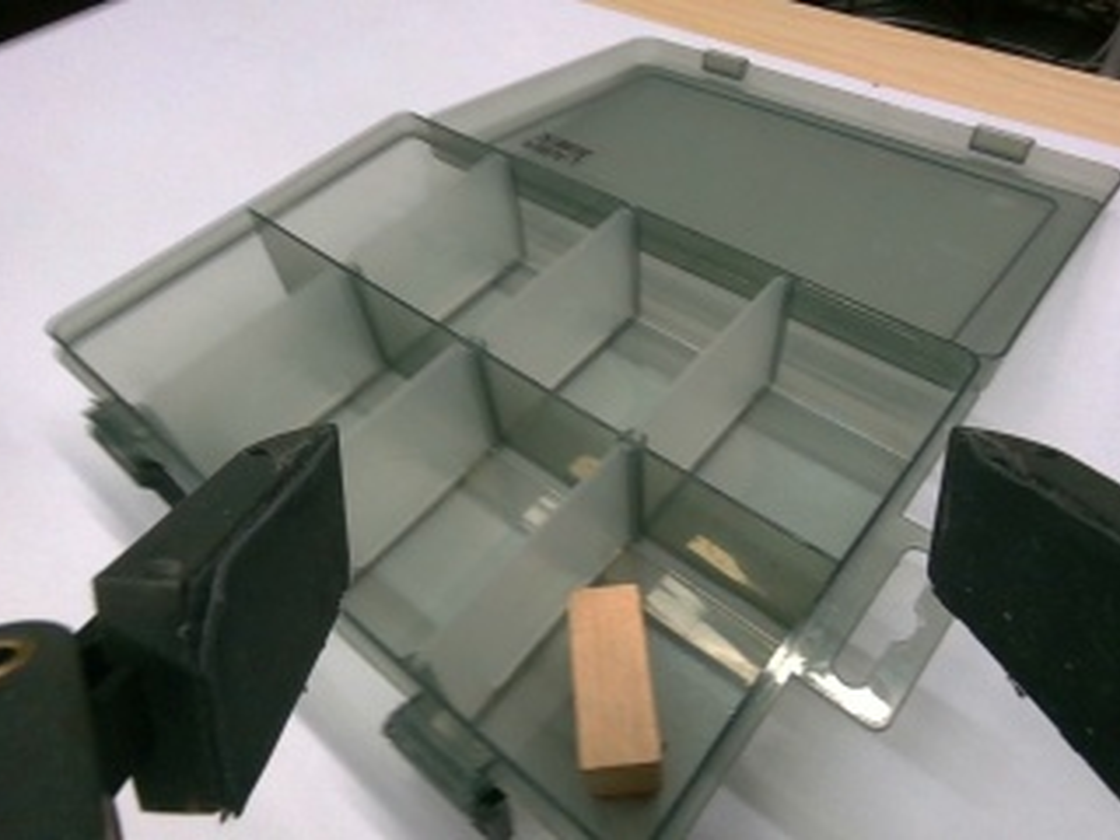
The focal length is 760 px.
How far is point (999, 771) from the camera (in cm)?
15.2
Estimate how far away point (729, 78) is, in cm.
32.1
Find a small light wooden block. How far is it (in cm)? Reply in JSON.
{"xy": [617, 733], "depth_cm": 13.7}
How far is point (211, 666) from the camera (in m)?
0.064
